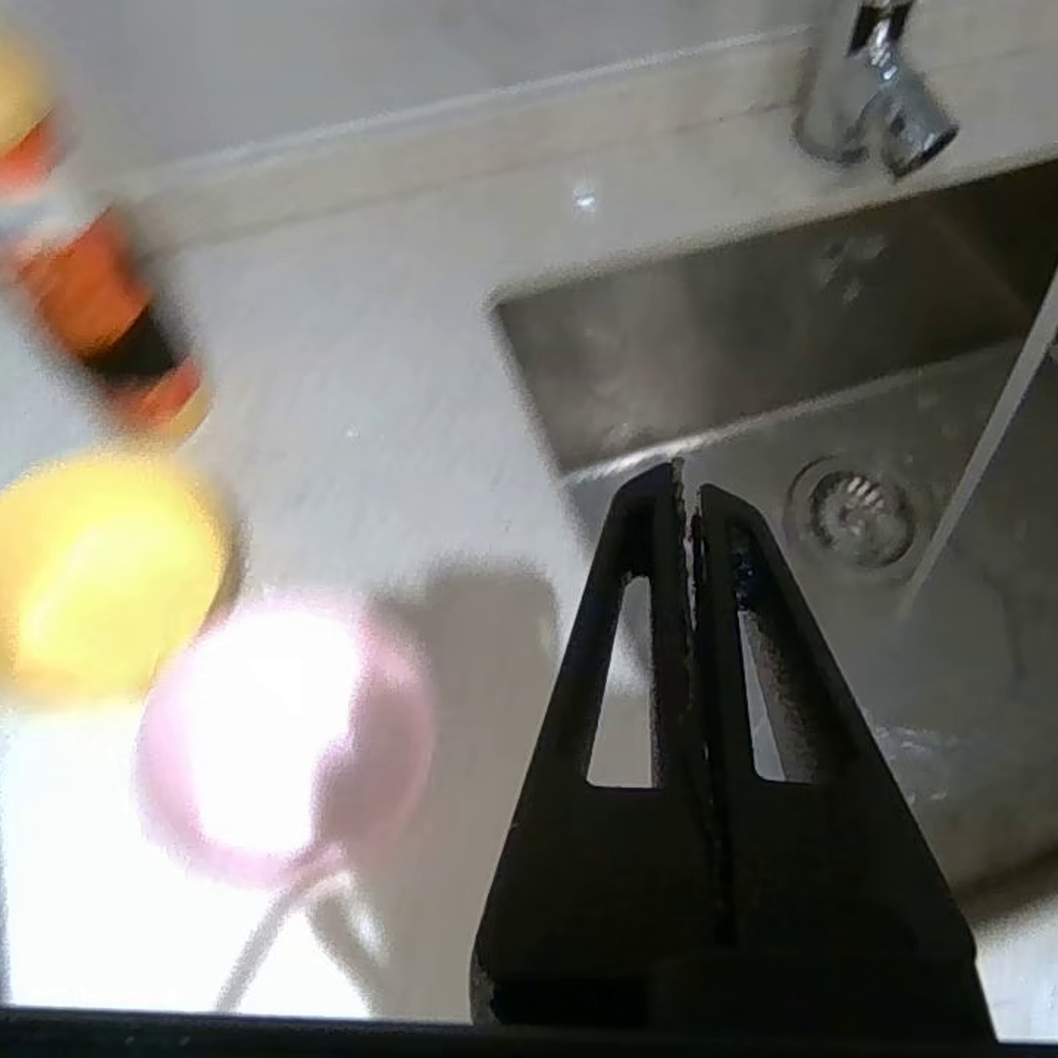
Pushing it toward the image centre, which direction does the yellow bowl at (84, 582) go: right or left?
right
For someone facing the lens head-on, which arm, right or left, would have to reach across their body to touch the yellow bowl at (84, 582)?
left
If the drain strainer were dragged vertically to the bottom of the photo, would the bottom-right quarter contain it?
yes
